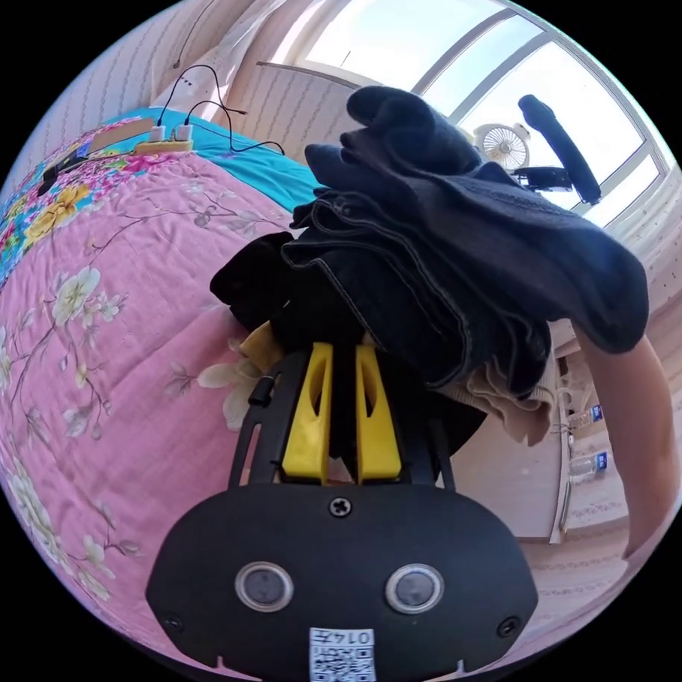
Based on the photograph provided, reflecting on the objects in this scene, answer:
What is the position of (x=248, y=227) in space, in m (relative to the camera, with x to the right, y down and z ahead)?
(-0.159, -0.192, 0.310)

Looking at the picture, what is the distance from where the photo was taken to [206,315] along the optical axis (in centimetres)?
22.9

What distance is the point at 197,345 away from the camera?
0.698 ft

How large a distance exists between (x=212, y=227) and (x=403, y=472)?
390mm

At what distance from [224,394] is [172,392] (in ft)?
0.192

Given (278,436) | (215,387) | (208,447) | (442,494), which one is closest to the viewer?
(442,494)

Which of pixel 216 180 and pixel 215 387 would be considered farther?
pixel 216 180

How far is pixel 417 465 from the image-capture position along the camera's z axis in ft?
0.199

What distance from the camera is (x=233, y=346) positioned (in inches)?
9.20

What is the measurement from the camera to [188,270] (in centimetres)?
23.7

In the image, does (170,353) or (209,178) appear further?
(209,178)

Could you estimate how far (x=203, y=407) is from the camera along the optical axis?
0.605 ft

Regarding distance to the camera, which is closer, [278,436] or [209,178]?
[278,436]

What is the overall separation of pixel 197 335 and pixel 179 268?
4.22 inches

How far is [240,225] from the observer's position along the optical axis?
0.305m

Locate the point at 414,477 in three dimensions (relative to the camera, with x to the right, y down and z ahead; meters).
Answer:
(0.023, 0.044, 0.057)

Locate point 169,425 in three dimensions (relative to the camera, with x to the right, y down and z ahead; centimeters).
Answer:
(-16.6, 8.0, 15.4)

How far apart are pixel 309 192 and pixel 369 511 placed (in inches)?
21.51

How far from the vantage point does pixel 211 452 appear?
162mm

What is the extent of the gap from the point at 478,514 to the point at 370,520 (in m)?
0.031

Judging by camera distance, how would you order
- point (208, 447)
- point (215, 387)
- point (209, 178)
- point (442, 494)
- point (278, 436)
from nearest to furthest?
point (442, 494)
point (278, 436)
point (208, 447)
point (215, 387)
point (209, 178)

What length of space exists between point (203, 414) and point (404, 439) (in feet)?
0.653

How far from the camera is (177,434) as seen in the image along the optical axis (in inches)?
6.08
